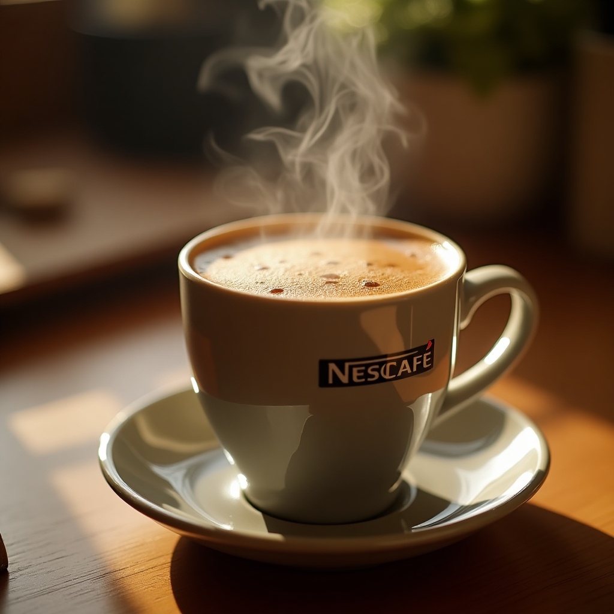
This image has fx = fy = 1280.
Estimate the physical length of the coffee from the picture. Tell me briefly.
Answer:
Tip to tip, the coffee measures about 8.1 centimeters.
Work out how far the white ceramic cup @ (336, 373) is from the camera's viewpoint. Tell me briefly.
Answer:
The white ceramic cup @ (336, 373) appears at a camera distance of 36.9 centimeters.
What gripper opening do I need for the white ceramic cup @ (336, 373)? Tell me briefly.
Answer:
The span of the white ceramic cup @ (336, 373) from edge to edge is 9.3 centimeters.
